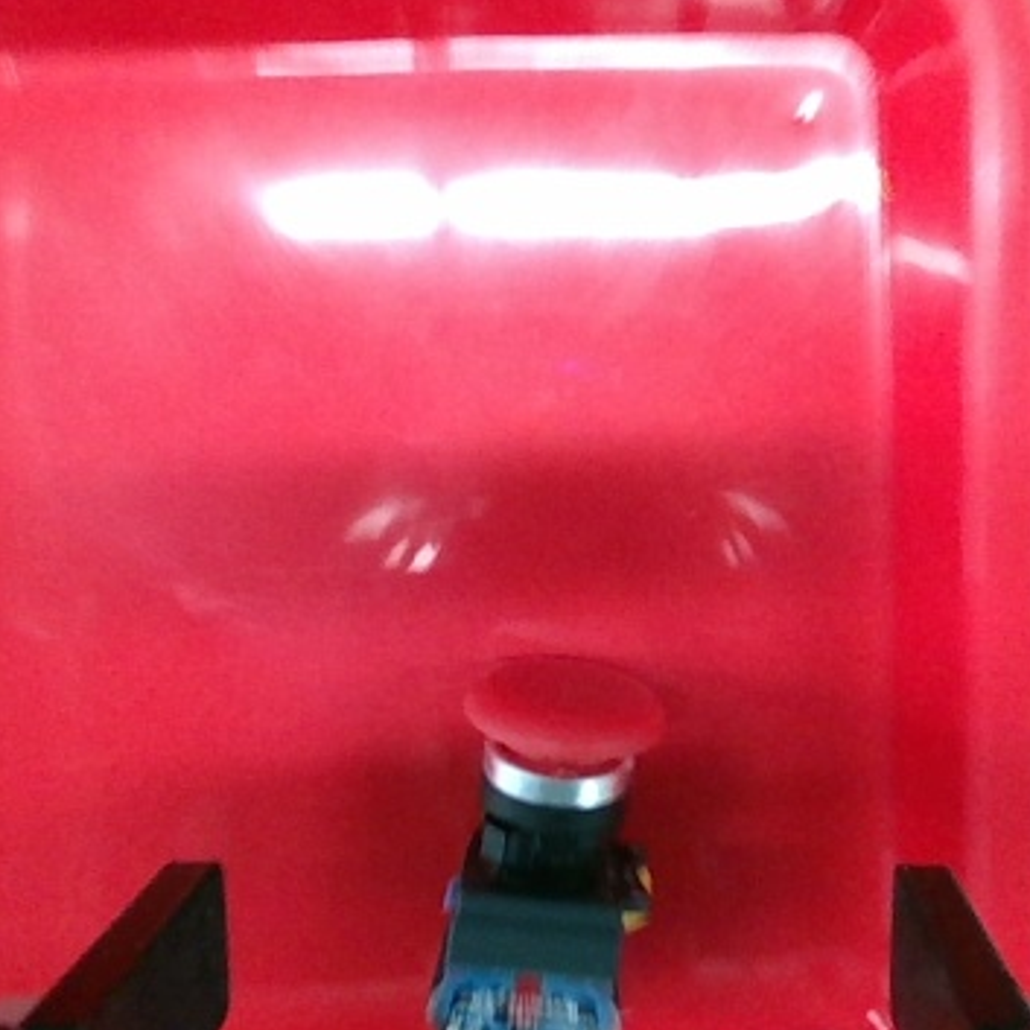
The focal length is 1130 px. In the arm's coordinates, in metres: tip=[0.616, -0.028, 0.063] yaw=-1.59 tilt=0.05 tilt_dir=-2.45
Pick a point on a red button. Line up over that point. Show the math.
Red button: pixel (550, 873)
Where the gripper would land: (569, 781)
Offset right in the image ≈ -0.005 m
Offset up in the image ≈ -0.020 m
Image right, in the arm's axes = (cos(yaw), sin(yaw)) = (cos(-1.59), sin(-1.59)) = (-0.019, -1.000)
Image up, in the arm's axes = (-sin(yaw), cos(yaw)) = (1.000, -0.019)
Move = offset right × image right + offset up × image up = -0.005 × (-0.019, -1.000) + (-0.020) × (1.000, -0.019) = (-0.020, 0.005) m
New position = tip + move = (0.616, -0.028) + (-0.020, 0.005) = (0.596, -0.023) m
Distance to move = √((-0.020)² + 0.005²) = 0.021 m
Already lined up (within 0.02 m)? 0.021 ≥ 0.02, so no
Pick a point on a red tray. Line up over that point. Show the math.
Red tray: pixel (275, 479)
Where the gripper would land: (569, 781)
Offset right in the image ≈ -0.058 m
Offset up in the image ≈ 0.052 m
Image right, in the arm's axes = (cos(yaw), sin(yaw)) = (cos(-1.59), sin(-1.59)) = (-0.019, -1.000)
Image up, in the arm's axes = (-sin(yaw), cos(yaw)) = (1.000, -0.019)
Move = offset right × image right + offset up × image up = -0.058 × (-0.019, -1.000) + 0.052 × (1.000, -0.019) = (0.053, 0.057) m
New position = tip + move = (0.616, -0.028) + (0.053, 0.057) = (0.669, 0.029) m
Distance to move = √(0.053² + 0.057²) = 0.078 m
Already lined up (within 0.02 m)? 0.078 ≥ 0.02, so no
